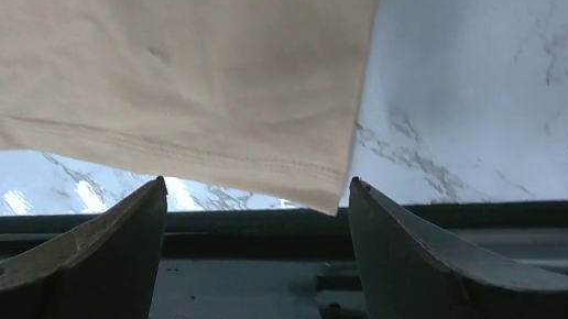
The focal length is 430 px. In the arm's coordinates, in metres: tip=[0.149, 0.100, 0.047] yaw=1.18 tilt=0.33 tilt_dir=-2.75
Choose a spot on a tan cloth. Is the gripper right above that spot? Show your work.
Tan cloth: pixel (150, 18)
Going straight down, the gripper lands at: (278, 126)
Offset right in the image: about -0.049 m
Offset up in the image: about 0.045 m
Image right, in the arm's axes = (cos(yaw), sin(yaw)) = (cos(1.18), sin(1.18)) = (0.381, 0.925)
Image up, in the arm's axes = (-sin(yaw), cos(yaw)) = (-0.925, 0.381)
Move = offset right * image right + offset up * image up = -0.049 * (0.381, 0.925) + 0.045 * (-0.925, 0.381) = (-0.060, -0.028) m
Target = tip + move = (0.149, 0.100) + (-0.060, -0.028) = (0.089, 0.072) m
Length of the move = sqrt((-0.060)^2 + (-0.028)^2) = 0.066 m
Lined up (within 0.02 m)? 0.066 >= 0.02, so no
